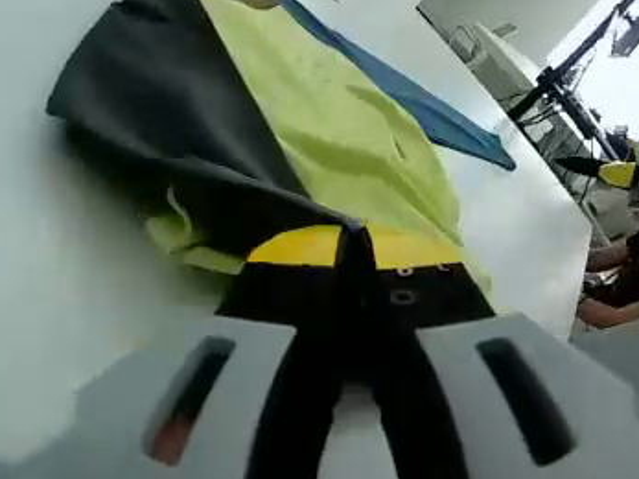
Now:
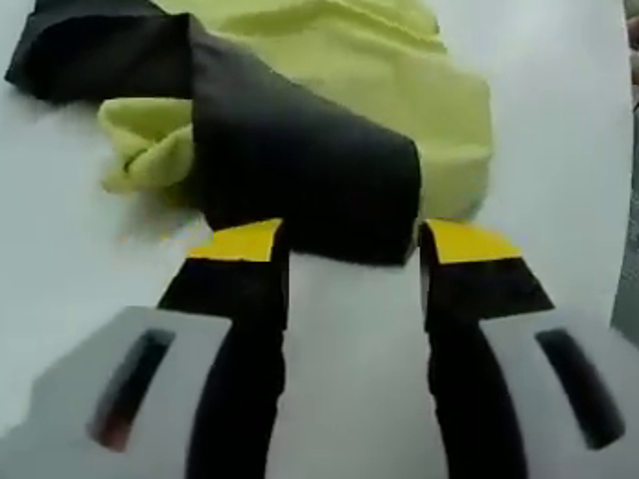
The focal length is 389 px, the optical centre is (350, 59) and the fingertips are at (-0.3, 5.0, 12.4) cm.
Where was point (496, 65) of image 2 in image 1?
[479, 263]
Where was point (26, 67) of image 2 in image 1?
[86, 79]
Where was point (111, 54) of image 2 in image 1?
[182, 112]
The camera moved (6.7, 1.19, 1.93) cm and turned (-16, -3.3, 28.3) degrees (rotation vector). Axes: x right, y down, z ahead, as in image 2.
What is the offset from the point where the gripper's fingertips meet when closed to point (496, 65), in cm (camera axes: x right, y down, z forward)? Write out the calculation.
In image 1: (479, 263)
Lens distortion: too large to triangulate
Depth ≈ 30.4 cm
Right of the camera ≈ 12.0 cm
Down from the camera ≈ 0.5 cm
Offset = (right, down, depth) - fingertips = (12.0, 0.5, 30.4) - (-0.3, 5.0, 12.4) = (12.3, -4.5, 18.0) cm
Would the fingertips close on that exact spot? no
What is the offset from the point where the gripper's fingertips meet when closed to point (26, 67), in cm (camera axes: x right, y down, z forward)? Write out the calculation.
In image 1: (86, 79)
Lens distortion: too large to triangulate
Depth ≈ 16.9 cm
Right of the camera ≈ -19.0 cm
Down from the camera ≈ 0.5 cm
Offset = (right, down, depth) - fingertips = (-19.0, 0.5, 16.9) - (-0.3, 5.0, 12.4) = (-18.7, -4.5, 4.5) cm
Would the fingertips close on that exact spot? no
